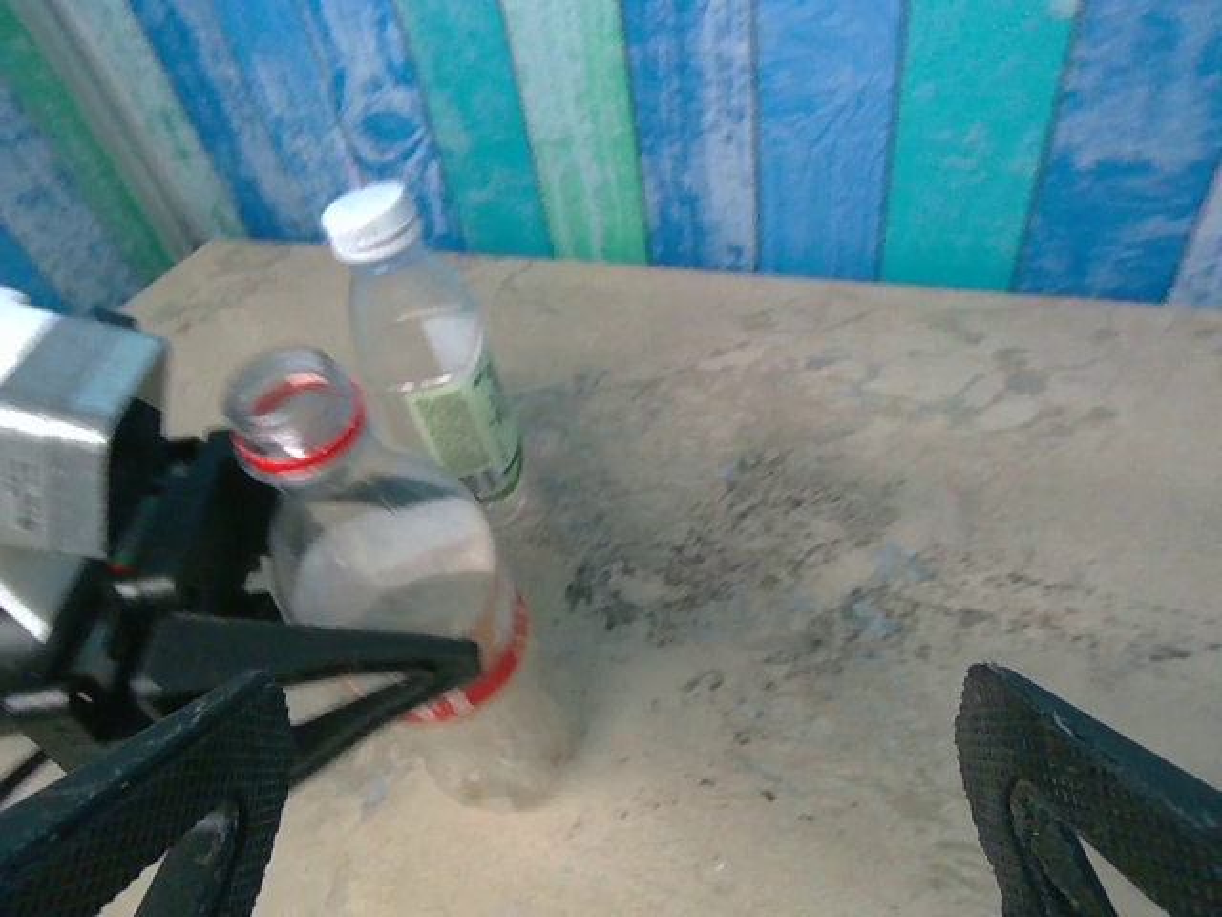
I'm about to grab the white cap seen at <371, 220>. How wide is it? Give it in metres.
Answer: My estimate is 0.039 m.
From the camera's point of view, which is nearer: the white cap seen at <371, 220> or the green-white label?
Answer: The white cap is nearer.
